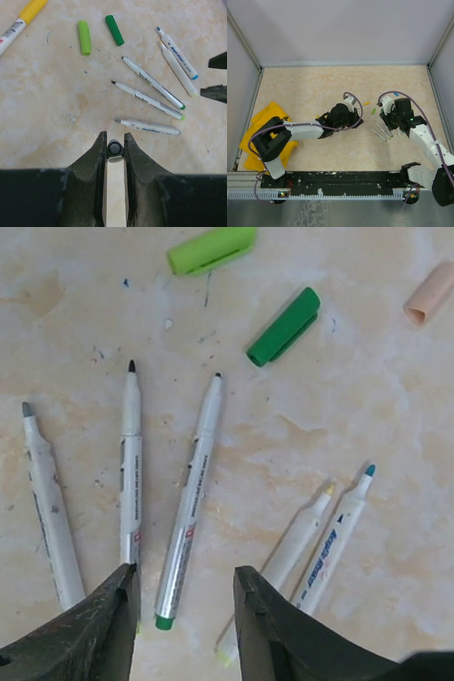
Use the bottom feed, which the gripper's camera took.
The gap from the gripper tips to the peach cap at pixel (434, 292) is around 192 mm.
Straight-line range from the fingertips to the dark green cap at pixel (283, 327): 132 mm.
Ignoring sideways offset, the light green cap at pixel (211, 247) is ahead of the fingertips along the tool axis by 139 mm.
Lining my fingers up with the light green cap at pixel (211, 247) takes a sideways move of 10 mm to the right.
